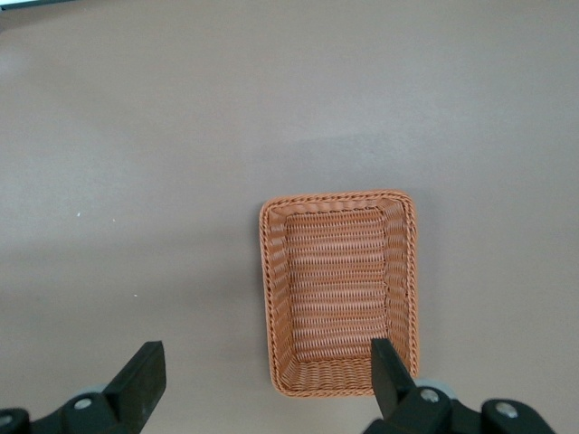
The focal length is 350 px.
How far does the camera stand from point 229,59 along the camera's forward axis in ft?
1.941

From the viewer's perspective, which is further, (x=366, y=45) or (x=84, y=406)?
(x=366, y=45)

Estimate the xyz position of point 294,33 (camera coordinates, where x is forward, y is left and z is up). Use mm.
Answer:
(580, -5, 308)

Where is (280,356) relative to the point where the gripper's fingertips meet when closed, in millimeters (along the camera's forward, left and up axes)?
(436, 8, -178)

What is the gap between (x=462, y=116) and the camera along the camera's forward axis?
1.895ft

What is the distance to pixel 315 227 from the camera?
612mm

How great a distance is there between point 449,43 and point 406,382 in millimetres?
606

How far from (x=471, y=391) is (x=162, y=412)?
585mm

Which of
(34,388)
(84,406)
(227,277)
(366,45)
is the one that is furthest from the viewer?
(34,388)

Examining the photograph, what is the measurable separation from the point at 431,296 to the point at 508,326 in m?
0.147

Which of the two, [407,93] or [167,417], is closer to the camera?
[407,93]

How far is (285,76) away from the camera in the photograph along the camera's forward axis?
1.932 feet

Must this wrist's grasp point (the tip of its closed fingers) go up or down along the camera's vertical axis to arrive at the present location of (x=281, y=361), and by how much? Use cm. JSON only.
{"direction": "down", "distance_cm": 18.7}

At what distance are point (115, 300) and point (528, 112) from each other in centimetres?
79.9

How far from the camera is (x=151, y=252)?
25.24 inches

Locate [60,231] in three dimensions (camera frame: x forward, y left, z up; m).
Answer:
(0.648, 0.432, -0.023)

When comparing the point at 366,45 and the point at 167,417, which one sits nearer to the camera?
the point at 366,45

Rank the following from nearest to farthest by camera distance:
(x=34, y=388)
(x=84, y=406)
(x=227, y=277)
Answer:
1. (x=84, y=406)
2. (x=227, y=277)
3. (x=34, y=388)

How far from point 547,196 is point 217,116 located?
0.577 m

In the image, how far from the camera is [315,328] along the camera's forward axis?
632 mm

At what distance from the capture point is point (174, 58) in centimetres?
59.8

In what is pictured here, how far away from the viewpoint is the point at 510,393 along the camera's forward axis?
62.6 cm

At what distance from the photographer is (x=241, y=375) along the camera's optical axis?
65.7cm

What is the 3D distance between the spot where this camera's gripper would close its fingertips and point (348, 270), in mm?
467

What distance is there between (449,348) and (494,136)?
0.378 meters

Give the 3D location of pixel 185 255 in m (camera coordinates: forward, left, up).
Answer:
(0.637, 0.194, -0.067)

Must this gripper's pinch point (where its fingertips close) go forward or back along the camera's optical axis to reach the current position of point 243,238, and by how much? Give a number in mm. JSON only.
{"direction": "forward", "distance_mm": 462}
